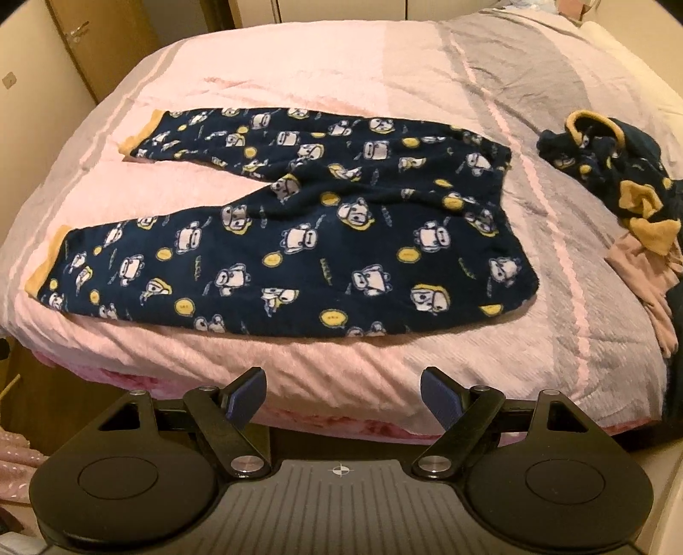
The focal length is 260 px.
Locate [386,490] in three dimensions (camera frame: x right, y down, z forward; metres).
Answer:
(0.012, 0.046, 0.048)

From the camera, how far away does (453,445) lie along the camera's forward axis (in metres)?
0.061

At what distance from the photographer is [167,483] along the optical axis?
42 mm

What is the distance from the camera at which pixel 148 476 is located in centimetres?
4.2

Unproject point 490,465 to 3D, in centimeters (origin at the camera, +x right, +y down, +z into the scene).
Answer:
(4.0, 4.6, 5.0)

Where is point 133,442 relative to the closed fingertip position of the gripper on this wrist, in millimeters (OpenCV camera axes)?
(-57, 8, -76)

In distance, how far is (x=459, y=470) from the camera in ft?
0.169

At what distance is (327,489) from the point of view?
5.0cm

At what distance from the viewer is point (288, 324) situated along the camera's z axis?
1.034ft

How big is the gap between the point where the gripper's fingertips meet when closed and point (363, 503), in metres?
0.085

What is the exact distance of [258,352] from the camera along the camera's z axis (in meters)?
0.321

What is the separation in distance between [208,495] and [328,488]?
0.027 metres

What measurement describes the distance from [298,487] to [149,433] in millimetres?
48

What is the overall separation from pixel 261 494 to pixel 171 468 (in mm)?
24

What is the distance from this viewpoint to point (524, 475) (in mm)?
42

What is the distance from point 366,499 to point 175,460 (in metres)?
0.048

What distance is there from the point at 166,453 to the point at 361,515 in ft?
0.169

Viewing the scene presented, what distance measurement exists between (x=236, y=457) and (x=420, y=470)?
0.153 ft

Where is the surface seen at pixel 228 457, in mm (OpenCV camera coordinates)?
(-27, 45, 58)

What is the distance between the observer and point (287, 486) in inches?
1.95
